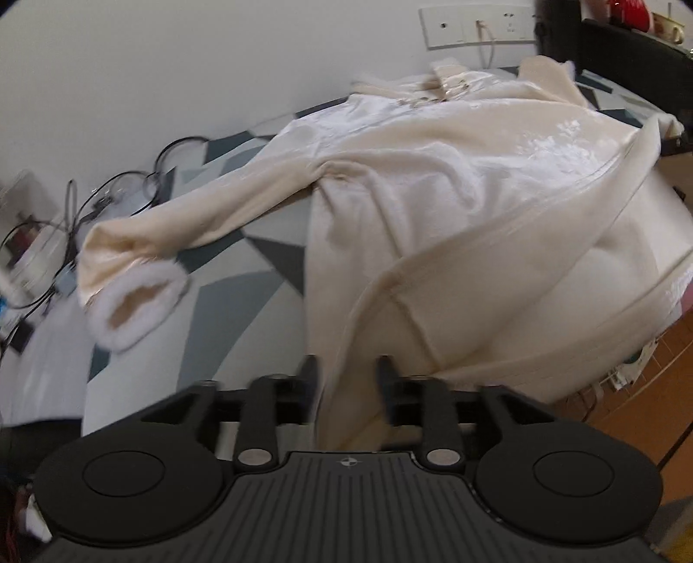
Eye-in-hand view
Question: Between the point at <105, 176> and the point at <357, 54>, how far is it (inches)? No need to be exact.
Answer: Around 22 inches.

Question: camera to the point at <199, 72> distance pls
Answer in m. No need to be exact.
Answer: 0.43 meters, roughly.

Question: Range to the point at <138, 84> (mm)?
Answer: 405 millimeters, roughly.

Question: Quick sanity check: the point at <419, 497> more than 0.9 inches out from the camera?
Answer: Yes

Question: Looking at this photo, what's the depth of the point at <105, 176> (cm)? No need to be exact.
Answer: 50 centimeters.

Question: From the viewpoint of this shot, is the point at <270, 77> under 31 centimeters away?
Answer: No

